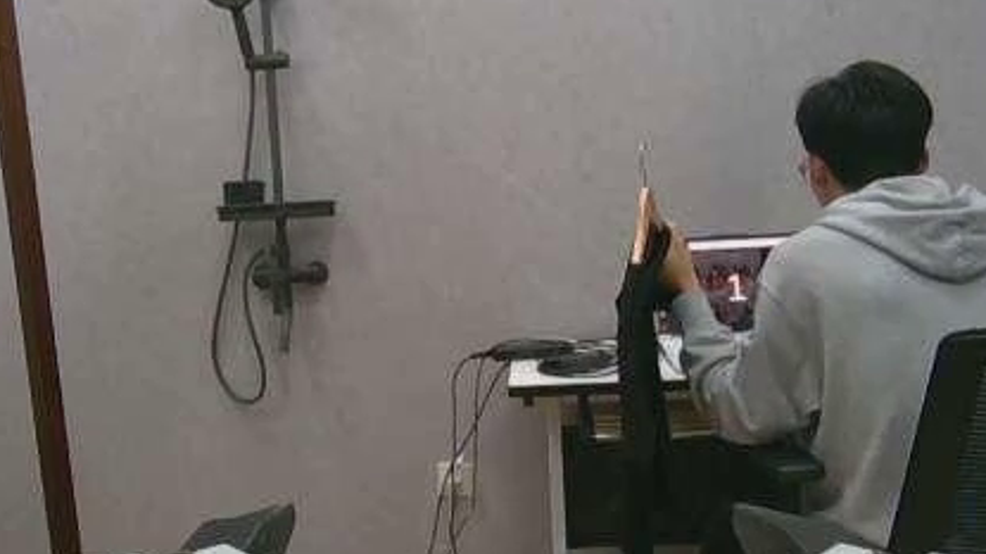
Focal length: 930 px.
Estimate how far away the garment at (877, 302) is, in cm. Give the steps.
True size ≈ 44.5 cm
Opposite edges: (767, 438), (970, 189)
Size in pixels = √((970 - 767)² + (438 - 189)²) = 321 px
Depth = focal length × true size / size in pixels = 930 × 44.5 / 321 = 128.9 cm
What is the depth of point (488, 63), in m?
2.27
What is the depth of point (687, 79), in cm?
223.2
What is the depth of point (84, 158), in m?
2.37
